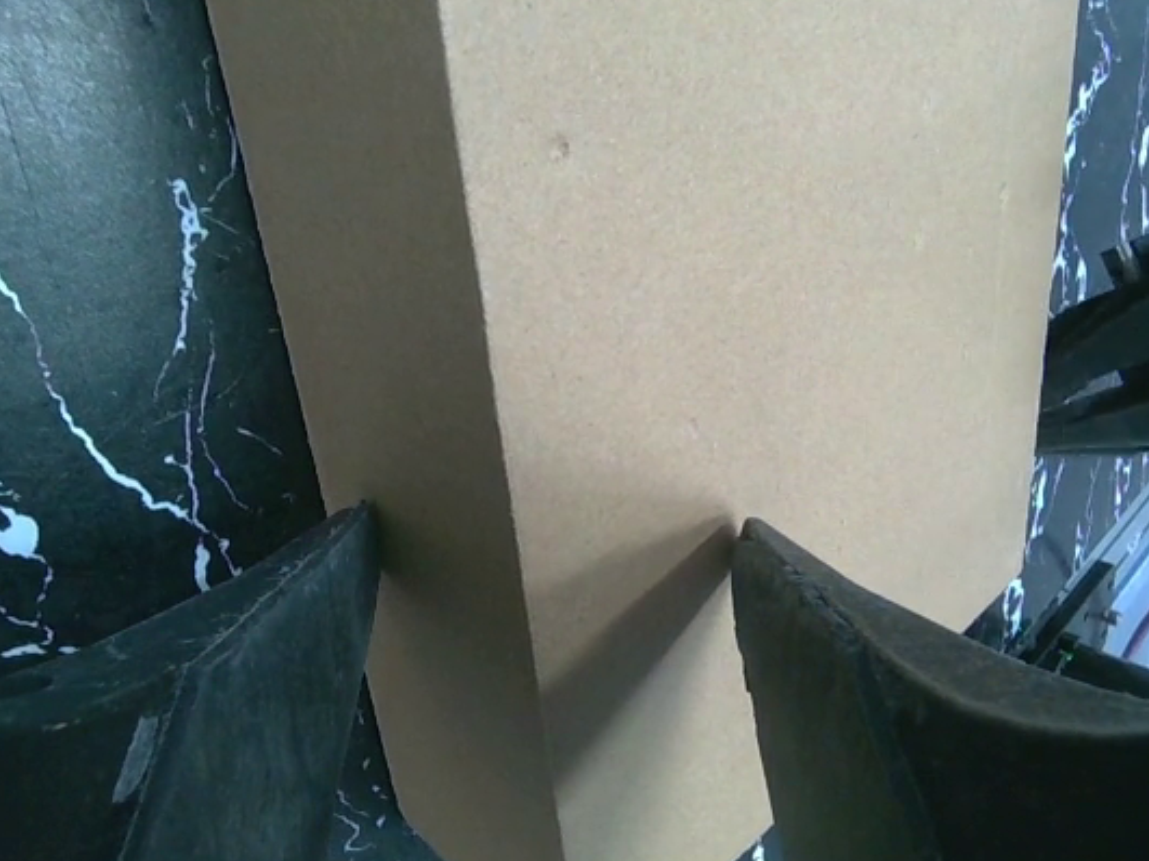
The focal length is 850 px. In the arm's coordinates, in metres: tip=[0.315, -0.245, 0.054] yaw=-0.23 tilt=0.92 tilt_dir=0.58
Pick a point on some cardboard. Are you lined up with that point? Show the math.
Cardboard: pixel (658, 204)
Spot straight below the gripper: (549, 535)
Offset right in the picture ≈ -0.002 m
Offset up in the picture ≈ 0.056 m
Picture right, in the arm's axes = (cos(yaw), sin(yaw)) = (cos(-0.23), sin(-0.23)) = (0.974, -0.228)
Picture up, in the arm's axes = (-sin(yaw), cos(yaw)) = (0.228, 0.974)
Move = offset right × picture right + offset up × picture up = -0.002 × (0.974, -0.228) + 0.056 × (0.228, 0.974) = (0.011, 0.055) m
Target = tip + move = (0.315, -0.245) + (0.011, 0.055) = (0.326, -0.190) m
Length of the move = √(0.011² + 0.055²) = 0.056 m
Lined up (within 0.02 m)? 0.056 ≥ 0.02, so no
